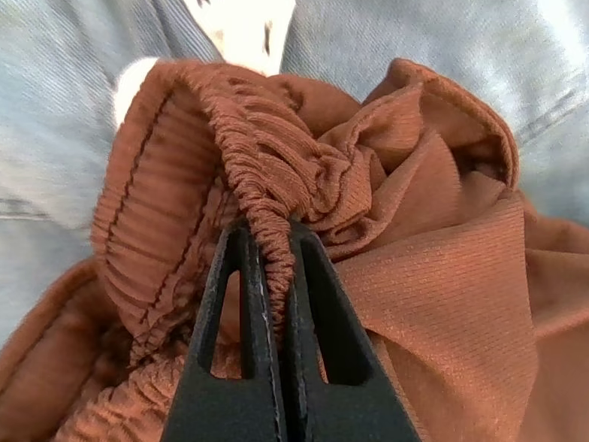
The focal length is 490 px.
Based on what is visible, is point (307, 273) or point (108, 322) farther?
point (108, 322)

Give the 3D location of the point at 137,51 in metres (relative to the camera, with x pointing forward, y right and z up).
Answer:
(0.183, -0.060, 0.065)

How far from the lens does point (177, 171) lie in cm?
13.5

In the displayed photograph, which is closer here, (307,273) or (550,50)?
(307,273)

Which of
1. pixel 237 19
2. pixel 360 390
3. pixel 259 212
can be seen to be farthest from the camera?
pixel 237 19

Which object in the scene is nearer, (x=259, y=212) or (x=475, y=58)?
(x=259, y=212)

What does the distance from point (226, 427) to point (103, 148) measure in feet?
0.47

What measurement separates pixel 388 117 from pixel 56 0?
0.12m

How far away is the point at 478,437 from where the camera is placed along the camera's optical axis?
0.459 ft

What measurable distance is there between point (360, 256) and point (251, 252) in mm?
38

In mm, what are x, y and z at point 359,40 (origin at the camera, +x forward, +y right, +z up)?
(216, 26, 76)

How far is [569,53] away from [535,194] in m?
0.07

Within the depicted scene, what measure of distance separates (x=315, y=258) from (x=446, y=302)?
51 mm

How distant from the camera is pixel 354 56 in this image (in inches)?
8.57

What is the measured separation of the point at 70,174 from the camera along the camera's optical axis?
18.2 cm

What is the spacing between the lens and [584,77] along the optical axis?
0.849 ft

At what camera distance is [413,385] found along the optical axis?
0.14m

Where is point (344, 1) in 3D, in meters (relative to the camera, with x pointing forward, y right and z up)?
(0.209, 0.019, 0.090)

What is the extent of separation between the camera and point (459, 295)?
0.14 m

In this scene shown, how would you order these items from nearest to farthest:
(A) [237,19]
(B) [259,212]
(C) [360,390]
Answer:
(C) [360,390], (B) [259,212], (A) [237,19]

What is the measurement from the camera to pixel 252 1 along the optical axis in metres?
0.20

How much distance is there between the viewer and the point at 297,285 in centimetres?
10.3
